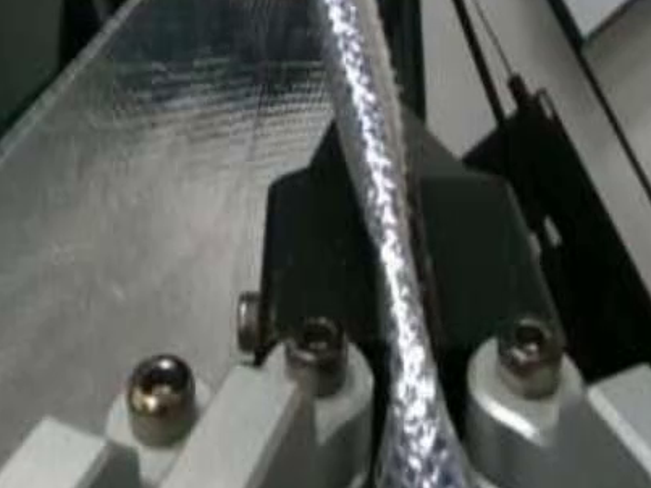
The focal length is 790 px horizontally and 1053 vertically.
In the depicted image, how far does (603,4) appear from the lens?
7.473 feet

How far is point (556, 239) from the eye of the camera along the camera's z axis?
2603 mm

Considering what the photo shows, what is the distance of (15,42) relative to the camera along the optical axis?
2.781 ft

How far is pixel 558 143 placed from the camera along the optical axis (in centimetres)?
257.0

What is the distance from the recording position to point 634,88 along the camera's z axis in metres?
2.61

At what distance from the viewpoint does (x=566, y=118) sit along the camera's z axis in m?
2.65

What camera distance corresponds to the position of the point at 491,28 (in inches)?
102.04
